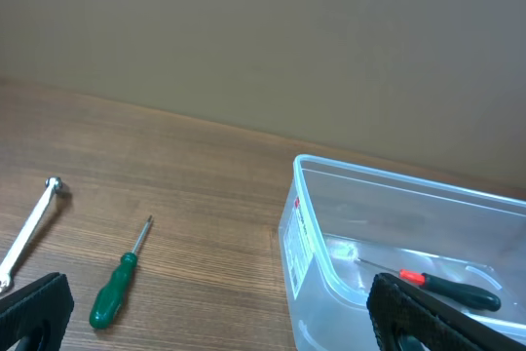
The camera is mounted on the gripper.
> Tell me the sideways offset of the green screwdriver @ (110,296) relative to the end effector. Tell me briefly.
Best guess: 0.088 m left.
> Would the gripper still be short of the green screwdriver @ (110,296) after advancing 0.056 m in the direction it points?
yes
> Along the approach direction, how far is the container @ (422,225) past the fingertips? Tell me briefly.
About 0.244 m, forward only.
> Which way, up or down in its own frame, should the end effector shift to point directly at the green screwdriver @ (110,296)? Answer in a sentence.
The gripper should go down.
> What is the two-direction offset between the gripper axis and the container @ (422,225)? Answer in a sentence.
You'd move 0.240 m right and 0.147 m down.
